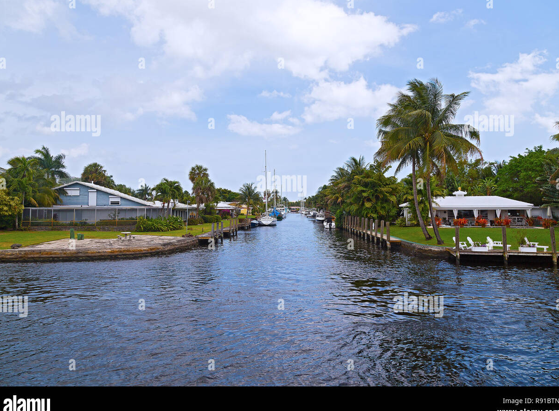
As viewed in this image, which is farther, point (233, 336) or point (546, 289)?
point (546, 289)

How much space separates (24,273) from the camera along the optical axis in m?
19.8

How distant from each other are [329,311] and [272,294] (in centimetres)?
347

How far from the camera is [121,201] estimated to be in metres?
48.3

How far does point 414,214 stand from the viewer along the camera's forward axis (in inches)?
1742

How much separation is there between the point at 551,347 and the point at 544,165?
144 feet

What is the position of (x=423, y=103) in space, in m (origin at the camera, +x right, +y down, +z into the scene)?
(11.55, -8.17, 28.77)

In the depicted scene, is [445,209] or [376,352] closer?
[376,352]

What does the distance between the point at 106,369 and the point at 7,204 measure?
3898cm

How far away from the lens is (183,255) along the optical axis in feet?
92.1

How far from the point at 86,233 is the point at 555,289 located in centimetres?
4085

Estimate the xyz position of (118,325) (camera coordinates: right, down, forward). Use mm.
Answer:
(-5035, 3754, 11251)

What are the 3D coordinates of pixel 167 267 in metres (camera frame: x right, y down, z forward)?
(-6.90, 3.85, 22.18)

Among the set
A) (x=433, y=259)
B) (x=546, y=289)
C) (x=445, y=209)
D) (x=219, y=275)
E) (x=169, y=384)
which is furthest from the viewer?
(x=445, y=209)

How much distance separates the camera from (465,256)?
23.7 meters

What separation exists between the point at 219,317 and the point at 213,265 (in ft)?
40.1

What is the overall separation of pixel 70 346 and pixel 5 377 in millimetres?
1729

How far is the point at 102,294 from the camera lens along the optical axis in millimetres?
15132

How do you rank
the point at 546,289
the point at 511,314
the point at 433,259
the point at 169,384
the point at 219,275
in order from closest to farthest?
the point at 169,384 → the point at 511,314 → the point at 546,289 → the point at 219,275 → the point at 433,259

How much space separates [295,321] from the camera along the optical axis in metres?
11.8

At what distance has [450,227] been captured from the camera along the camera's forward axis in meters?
40.0

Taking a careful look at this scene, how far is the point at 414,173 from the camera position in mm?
30734

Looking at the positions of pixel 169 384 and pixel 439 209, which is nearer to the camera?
pixel 169 384
